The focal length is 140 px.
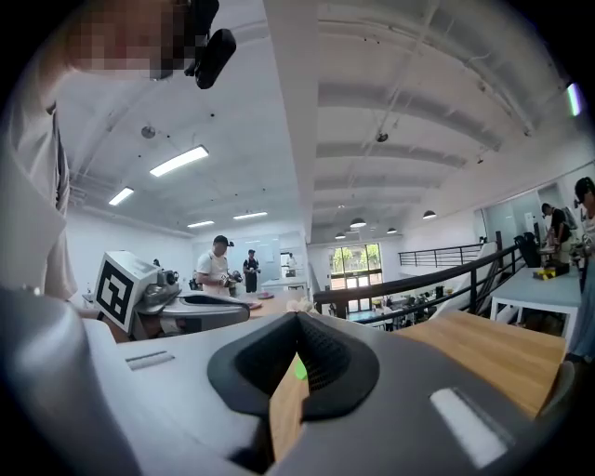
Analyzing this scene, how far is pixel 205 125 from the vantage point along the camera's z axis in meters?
1.958

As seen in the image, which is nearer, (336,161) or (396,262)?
(336,161)

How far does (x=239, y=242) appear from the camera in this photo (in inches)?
219.25

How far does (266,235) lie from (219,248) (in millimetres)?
3886

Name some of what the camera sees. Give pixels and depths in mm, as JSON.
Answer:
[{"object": "green cup", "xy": [298, 370], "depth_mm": 489}]

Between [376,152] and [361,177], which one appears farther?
[361,177]

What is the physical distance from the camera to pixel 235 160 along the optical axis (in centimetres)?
312.5

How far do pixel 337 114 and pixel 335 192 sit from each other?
10.057ft

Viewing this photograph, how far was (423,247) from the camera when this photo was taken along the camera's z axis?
5361 mm

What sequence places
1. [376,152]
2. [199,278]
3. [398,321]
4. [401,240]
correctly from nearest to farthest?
1. [199,278]
2. [376,152]
3. [398,321]
4. [401,240]

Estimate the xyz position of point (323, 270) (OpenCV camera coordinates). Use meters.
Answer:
(1.378, 1.545, 7.264)

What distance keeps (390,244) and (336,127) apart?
6.798 meters

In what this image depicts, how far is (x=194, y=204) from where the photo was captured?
475.1 cm

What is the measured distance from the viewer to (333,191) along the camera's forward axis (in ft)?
15.912

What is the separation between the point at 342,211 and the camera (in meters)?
6.520

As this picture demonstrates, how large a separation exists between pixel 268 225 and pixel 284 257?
1495 mm

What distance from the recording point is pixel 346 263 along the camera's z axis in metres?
7.260

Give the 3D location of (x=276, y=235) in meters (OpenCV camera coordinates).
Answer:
(-0.823, -0.210, 5.606)
